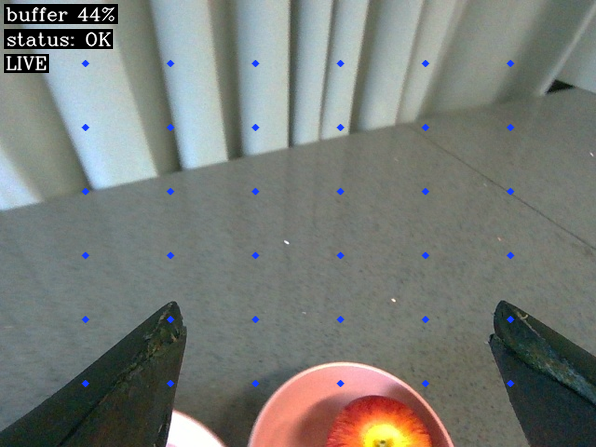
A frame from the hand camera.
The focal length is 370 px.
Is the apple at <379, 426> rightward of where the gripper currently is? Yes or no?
yes
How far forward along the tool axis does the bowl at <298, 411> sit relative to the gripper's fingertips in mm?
around 89 millimeters
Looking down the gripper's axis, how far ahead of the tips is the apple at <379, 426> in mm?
around 64 millimeters
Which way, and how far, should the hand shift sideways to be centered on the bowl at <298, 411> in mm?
8 millimeters left
